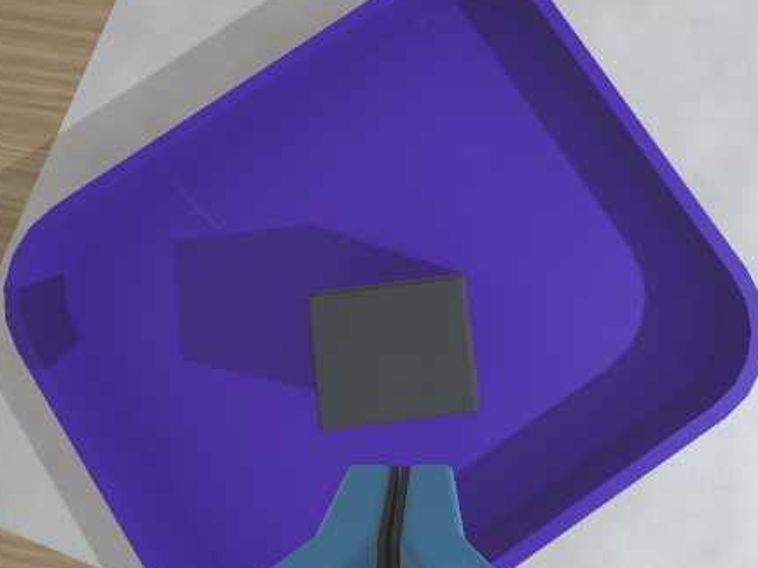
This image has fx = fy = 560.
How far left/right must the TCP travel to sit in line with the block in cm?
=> left 0.7 centimetres
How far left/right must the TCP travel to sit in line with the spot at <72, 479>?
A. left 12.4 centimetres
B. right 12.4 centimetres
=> A. left 12.4 centimetres
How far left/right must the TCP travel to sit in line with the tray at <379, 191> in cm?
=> left 1.7 centimetres
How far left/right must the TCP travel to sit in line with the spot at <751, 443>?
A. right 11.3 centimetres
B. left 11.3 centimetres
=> A. right 11.3 centimetres
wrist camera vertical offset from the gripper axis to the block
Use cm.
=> up 1.0 centimetres
